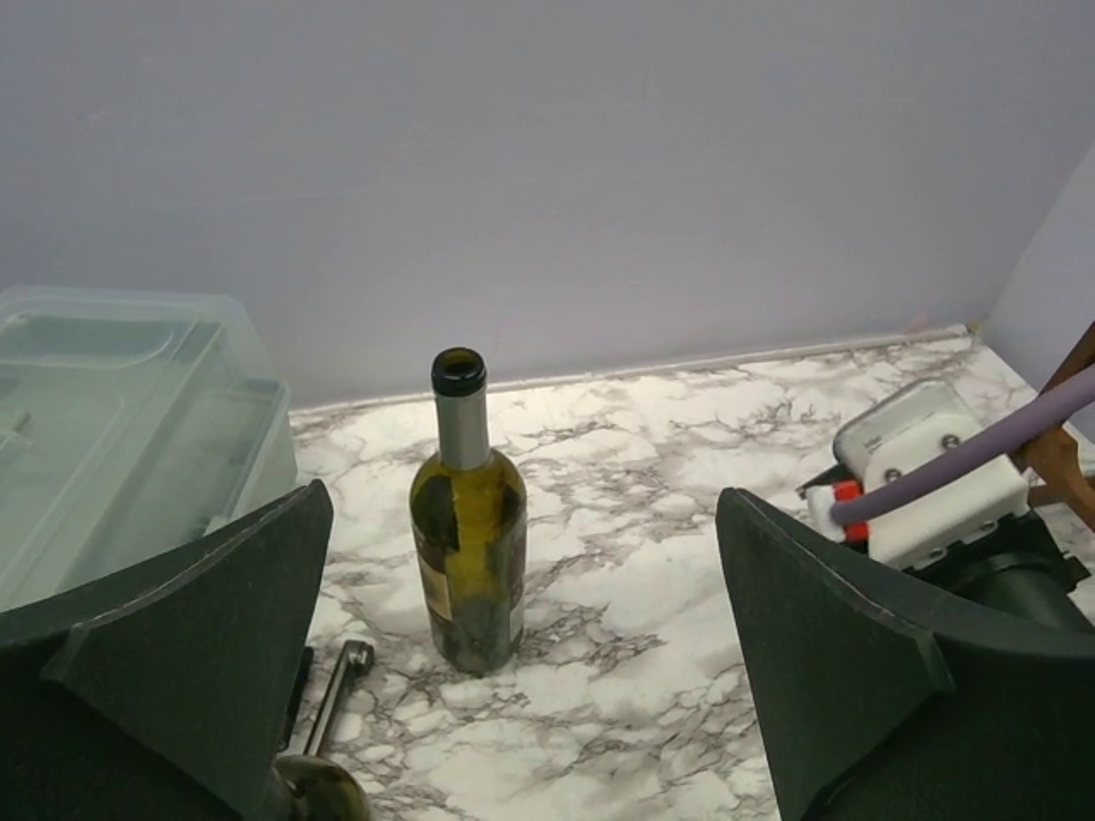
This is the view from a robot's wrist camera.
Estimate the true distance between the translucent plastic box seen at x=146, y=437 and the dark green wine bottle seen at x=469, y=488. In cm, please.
~21.0 cm
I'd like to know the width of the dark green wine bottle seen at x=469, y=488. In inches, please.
~2.7 in
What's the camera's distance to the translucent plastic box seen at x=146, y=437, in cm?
~41.8 cm
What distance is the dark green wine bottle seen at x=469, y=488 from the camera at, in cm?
~39.5 cm
